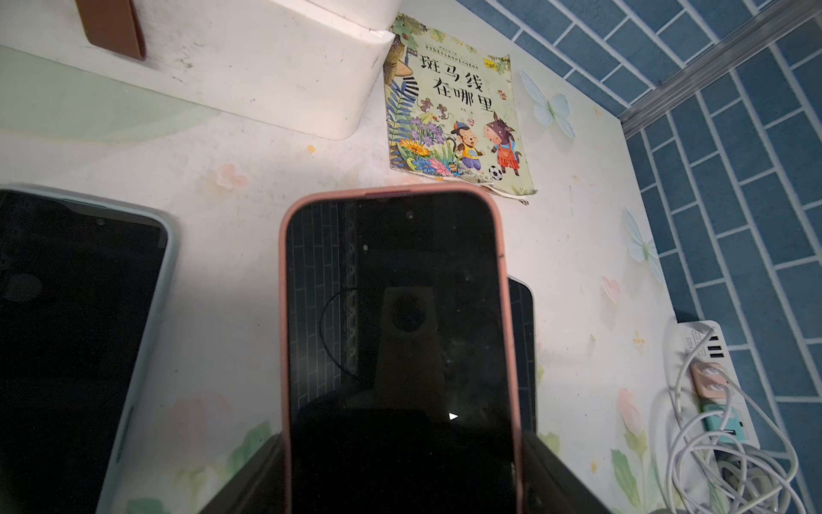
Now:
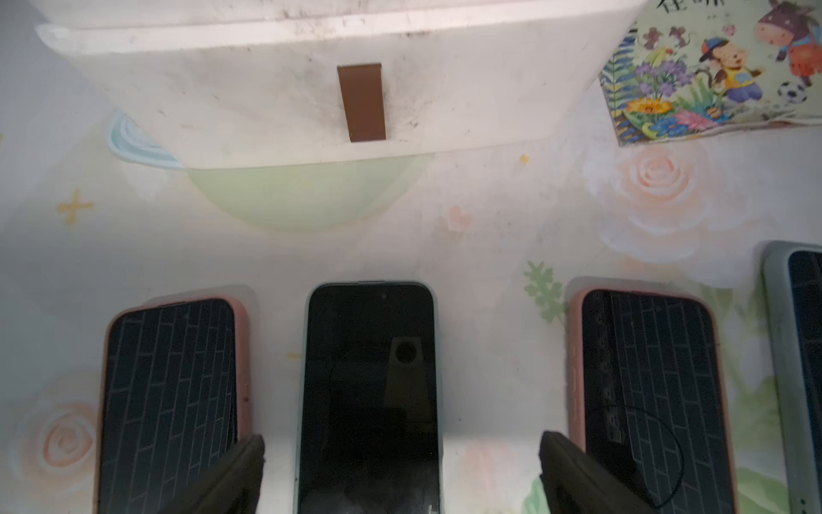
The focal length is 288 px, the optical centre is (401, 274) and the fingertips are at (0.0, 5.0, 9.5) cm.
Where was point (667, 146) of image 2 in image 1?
[421, 179]
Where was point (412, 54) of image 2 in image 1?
out of view
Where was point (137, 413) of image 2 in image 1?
out of view
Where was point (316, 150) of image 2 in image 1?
[45, 40]
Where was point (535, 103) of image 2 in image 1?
[313, 96]
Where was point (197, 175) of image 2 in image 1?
out of view
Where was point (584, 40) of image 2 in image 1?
[339, 53]
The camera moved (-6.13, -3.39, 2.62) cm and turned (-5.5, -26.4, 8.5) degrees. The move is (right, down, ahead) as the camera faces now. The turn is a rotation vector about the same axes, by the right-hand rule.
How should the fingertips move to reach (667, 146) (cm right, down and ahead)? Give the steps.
Match in image 1: (421, 179)
Lens distortion: small
Without the rotation = (421, 179) rotated by (5.5, 26.4, -8.5) degrees = (553, 117)
Parallax in x = 553 − 667 = -114 px
Pixels from centre = 553 − 401 = 152 px
Depth = (focal length × move right − pixels from centre × move ahead) ÷ parallax = (288 × (-6.13) − 152 × 2.62) ÷ (-114) = (-1765.44 − 398.24) ÷ (-114) = -2163.68 ÷ (-114) = 19.0 cm
Right of the camera ≈ 17.5 cm
Down from the camera ≈ -8.0 cm
From the fingertips = (right, down, depth) − fingertips = (17.5, -8.0, 19.0) − (0.0, 5.0, 9.5) = (17.5, -13.0, 9.5) cm
Between the fingers? no
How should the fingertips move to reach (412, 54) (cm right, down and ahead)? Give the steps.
Match in image 1: out of view, so can't triangulate
Depth ≈ 12.6 cm
Right of the camera ≈ 0.5 cm
Down from the camera ≈ -9.1 cm
From the fingertips = (right, down, depth) − fingertips = (0.5, -9.1, 12.6) − (0.0, 5.0, 9.5) = (0.5, -14.1, 3.1) cm
Between the fingers? no
